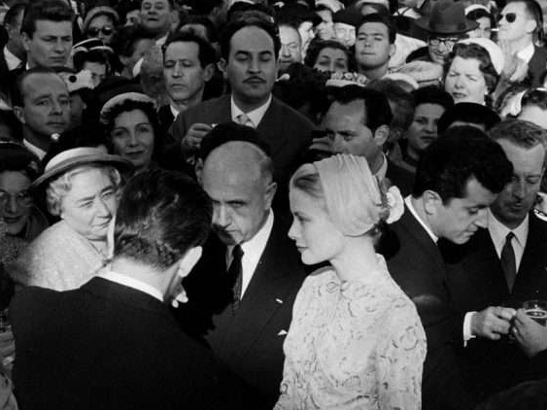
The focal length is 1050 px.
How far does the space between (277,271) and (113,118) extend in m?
1.62

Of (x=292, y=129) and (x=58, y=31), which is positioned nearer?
(x=292, y=129)

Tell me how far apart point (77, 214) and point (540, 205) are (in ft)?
6.96

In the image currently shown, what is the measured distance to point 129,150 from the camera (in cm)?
465

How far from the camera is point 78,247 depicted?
3.52 metres

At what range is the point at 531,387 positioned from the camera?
174cm

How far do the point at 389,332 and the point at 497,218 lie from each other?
60.4 inches

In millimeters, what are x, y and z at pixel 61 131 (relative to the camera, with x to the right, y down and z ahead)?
(-987, -343, 4873)

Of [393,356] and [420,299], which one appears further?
[420,299]

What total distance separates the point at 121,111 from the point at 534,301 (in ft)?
7.03

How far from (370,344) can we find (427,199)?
92cm

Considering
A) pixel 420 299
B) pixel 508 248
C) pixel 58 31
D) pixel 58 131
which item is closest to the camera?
pixel 420 299

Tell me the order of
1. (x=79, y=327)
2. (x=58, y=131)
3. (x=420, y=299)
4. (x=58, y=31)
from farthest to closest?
(x=58, y=31) > (x=58, y=131) > (x=420, y=299) > (x=79, y=327)

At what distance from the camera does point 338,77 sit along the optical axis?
621 cm

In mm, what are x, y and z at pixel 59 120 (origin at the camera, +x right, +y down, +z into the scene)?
(-997, -393, 4874)

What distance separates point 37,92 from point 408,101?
1759mm

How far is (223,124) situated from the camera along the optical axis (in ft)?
12.5

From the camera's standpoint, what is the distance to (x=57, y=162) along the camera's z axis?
11.9 feet

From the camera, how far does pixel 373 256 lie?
9.43 ft

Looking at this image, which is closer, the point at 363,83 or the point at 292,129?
the point at 292,129

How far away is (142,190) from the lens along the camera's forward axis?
98.6 inches

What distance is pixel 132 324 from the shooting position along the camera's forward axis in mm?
2329

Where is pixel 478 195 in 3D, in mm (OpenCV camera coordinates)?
(669, -29, 3501)
